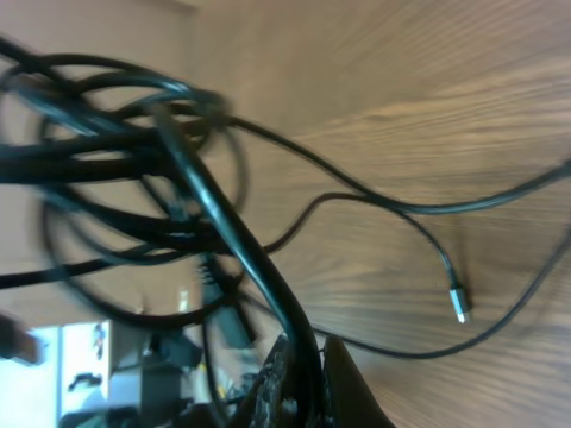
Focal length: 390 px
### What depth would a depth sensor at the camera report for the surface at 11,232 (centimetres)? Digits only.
84.4

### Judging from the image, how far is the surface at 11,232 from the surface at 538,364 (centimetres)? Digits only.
94.8

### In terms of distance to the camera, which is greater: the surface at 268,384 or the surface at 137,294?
surface at 137,294

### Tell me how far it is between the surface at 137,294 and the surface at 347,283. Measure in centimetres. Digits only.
71.1

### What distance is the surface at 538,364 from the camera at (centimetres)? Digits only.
24.9

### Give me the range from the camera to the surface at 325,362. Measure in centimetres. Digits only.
7.7

